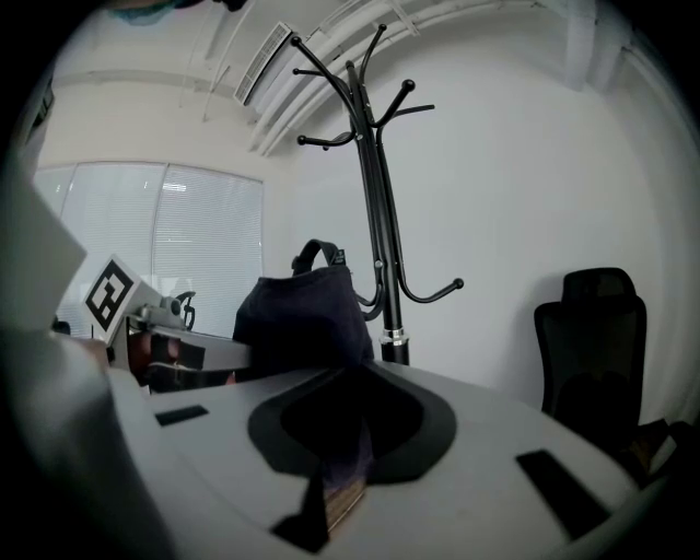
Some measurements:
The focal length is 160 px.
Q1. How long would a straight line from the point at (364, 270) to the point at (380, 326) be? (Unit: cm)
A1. 38.9 cm

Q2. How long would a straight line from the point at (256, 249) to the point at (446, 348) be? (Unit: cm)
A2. 192.0 cm

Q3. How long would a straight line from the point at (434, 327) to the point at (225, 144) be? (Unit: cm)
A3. 278.0 cm

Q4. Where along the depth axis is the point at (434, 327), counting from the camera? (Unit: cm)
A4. 81.5 cm

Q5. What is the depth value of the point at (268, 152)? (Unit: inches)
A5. 66.8 in

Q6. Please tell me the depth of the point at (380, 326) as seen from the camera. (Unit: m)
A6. 1.052 m

